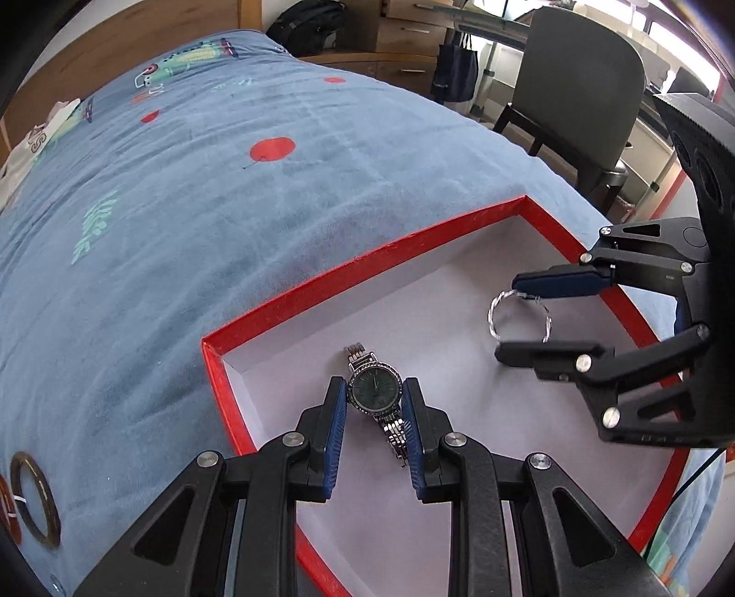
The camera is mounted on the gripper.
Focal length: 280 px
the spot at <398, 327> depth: 14.2 centimetres
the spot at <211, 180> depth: 19.2 centimetres
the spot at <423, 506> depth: 10.1 centimetres
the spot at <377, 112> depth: 27.9 centimetres
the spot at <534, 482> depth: 5.4 centimetres
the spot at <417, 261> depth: 14.4 centimetres
